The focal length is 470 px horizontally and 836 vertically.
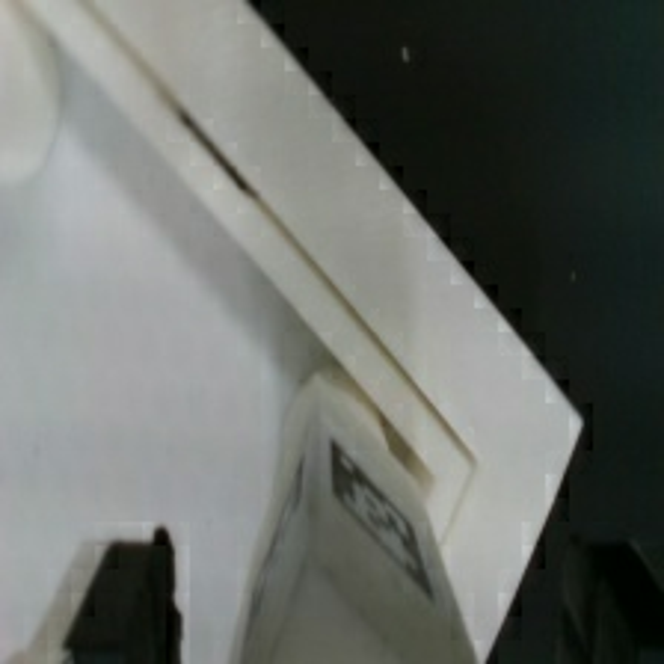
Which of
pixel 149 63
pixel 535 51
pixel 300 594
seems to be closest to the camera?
pixel 300 594

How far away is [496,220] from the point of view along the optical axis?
14.5cm

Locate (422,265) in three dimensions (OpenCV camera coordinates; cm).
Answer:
(2.2, -0.9, 11.9)

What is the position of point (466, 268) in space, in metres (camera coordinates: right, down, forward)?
(0.041, -0.010, 0.146)

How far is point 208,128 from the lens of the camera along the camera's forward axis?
0.115m

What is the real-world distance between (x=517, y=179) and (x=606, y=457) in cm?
5.9

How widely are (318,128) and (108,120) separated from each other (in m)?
0.068

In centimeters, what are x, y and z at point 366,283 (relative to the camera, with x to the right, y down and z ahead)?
(0.7, -0.6, 11.9)

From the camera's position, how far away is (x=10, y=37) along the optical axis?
0.121m

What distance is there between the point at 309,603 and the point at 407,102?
0.322ft

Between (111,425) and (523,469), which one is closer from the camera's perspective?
(523,469)

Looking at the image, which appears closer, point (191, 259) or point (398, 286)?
point (398, 286)

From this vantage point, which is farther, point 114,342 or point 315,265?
point 114,342

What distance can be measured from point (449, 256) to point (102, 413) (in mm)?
108

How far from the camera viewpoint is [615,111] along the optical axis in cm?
14.4

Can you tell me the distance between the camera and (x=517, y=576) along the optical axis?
12.5 centimetres

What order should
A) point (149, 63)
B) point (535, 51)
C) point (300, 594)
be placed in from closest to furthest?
point (300, 594), point (149, 63), point (535, 51)

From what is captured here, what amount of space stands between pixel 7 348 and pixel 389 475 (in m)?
0.120

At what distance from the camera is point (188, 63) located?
11.3 cm

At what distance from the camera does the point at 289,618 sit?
70 millimetres

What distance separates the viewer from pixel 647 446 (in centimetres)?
15.3

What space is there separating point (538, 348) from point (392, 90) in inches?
2.55

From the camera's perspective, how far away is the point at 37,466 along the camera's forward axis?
14.7cm
